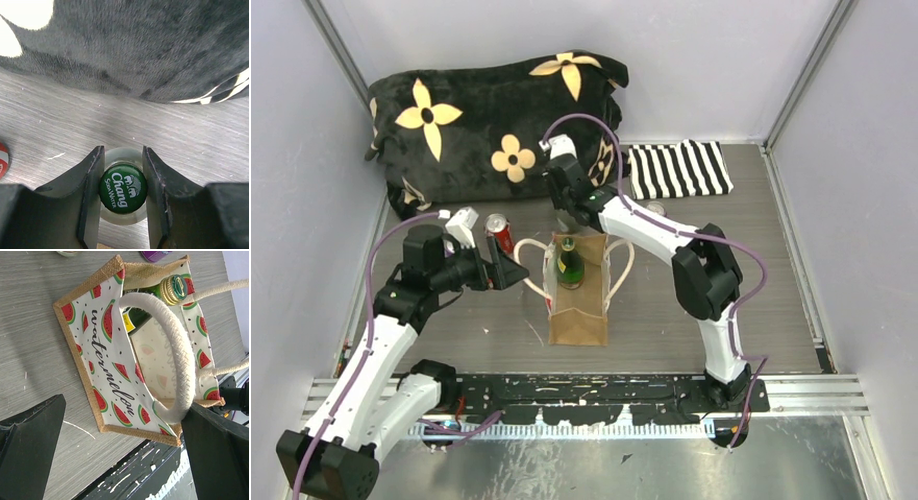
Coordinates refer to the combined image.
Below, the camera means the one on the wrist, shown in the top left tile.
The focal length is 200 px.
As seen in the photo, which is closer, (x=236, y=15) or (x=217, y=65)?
(x=236, y=15)

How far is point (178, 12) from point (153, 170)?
89 millimetres

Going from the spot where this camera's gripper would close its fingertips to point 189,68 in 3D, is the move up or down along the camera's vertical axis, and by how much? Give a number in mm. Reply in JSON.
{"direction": "up", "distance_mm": 63}

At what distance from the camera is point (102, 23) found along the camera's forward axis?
12.3cm

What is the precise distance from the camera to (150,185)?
9.7cm

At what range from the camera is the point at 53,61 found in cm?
16.0

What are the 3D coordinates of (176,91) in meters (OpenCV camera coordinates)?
(0.048, -0.030, 0.191)

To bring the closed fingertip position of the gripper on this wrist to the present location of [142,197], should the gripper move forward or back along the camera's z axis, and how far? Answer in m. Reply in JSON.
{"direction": "back", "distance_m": 0.039}

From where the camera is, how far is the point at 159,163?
0.347 ft

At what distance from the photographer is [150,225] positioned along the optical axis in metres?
0.098

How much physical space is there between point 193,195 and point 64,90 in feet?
0.944

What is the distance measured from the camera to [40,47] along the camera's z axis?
0.482 feet

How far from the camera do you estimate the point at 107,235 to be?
27.3cm

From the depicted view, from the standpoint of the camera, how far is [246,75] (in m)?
0.219

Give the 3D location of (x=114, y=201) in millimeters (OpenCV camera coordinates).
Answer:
(-5, 42, 110)

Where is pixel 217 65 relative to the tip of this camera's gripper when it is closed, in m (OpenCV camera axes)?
(0.075, -0.066, 0.012)

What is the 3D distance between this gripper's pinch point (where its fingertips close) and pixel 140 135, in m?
0.151

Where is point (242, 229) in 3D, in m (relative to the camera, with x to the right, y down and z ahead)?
(0.017, 0.015, 0.029)

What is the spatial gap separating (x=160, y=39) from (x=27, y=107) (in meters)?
0.232

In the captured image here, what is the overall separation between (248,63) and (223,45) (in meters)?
0.059

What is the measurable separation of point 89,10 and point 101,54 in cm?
3.3

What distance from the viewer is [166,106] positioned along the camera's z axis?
1.009 ft

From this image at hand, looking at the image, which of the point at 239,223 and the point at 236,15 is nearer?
the point at 239,223

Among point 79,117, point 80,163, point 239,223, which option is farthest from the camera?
point 79,117

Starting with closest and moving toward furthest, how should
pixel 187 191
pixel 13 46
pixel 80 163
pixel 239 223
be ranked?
pixel 239 223 → pixel 187 191 → pixel 80 163 → pixel 13 46

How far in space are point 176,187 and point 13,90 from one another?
29.6 centimetres

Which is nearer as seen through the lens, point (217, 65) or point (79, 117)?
point (217, 65)
